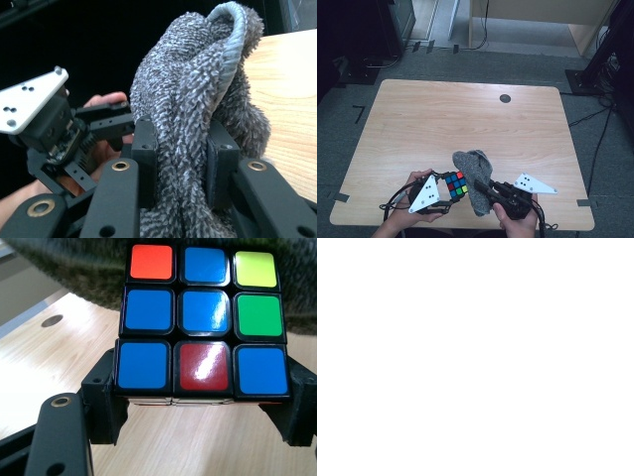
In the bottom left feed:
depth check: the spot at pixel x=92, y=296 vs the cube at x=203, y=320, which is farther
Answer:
It would be the spot at pixel x=92, y=296.
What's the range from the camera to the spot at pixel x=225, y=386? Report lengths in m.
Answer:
The spot at pixel x=225, y=386 sits about 0.073 m away.
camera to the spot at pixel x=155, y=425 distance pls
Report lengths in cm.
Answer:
I'd say 21.6 cm.
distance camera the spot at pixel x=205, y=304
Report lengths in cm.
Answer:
Estimated at 8.1 cm.
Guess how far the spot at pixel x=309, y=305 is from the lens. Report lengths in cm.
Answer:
I'd say 11.0 cm.
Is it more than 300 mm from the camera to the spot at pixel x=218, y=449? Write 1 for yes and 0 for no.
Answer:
0
